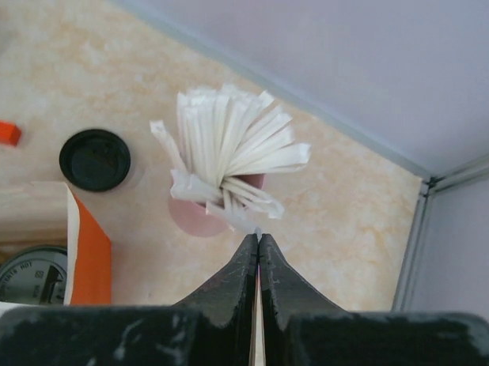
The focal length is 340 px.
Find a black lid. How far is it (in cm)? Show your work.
Pixel: (94, 157)
Opposite edges: (94, 129), (94, 191)
Apparent size = 191 − 129 = 62 px
Actual size ≈ 9.1 cm
Distance from the camera = focal length × actual size / apparent size = 340 × 9.1 / 62 = 49.9 cm
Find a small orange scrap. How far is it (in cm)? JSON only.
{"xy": [5, 132], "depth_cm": 45.5}
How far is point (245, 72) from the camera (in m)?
0.63
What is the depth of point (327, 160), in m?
0.63
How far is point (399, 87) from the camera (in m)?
0.56
